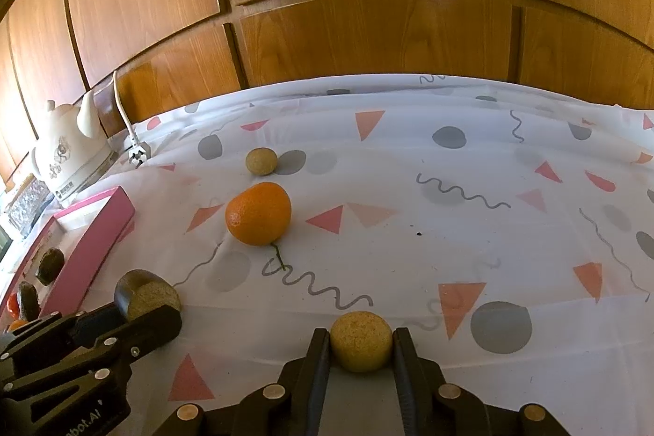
Prompt: In a horizontally flipped copy of this image, which side of the round orange at (258,215) would the small tan round fruit at (360,335) be on, right or left?
Response: left

Prompt: If you widened the canvas to add room next to the round orange at (258,215) on the side away from the small tan round fruit at (360,335), which edge would you extend, right or left?
Response: left

